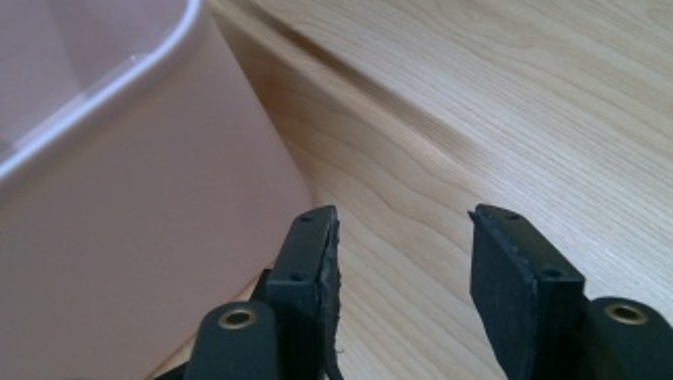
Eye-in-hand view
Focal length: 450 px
Give me the depth of the surface at [632, 354]. A rough figure will do.
6cm

The surface at [33, 155] closer than 7cm to the lens? Answer yes or no.
no

Need the farther of the box wall @ [89, 218] and the surface at [441, 134] from the camera.
the surface at [441, 134]

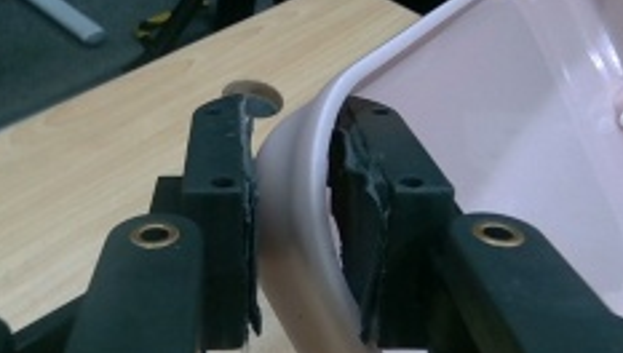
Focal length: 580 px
Give me the depth of the surface at [135, 86]. A rough figure will do.
44cm

The surface at [287, 70] closer than 80cm to the lens? Answer yes or no.
yes

Need the farther of the surface at [300, 260] and the surface at [140, 81] from the camera.
the surface at [140, 81]

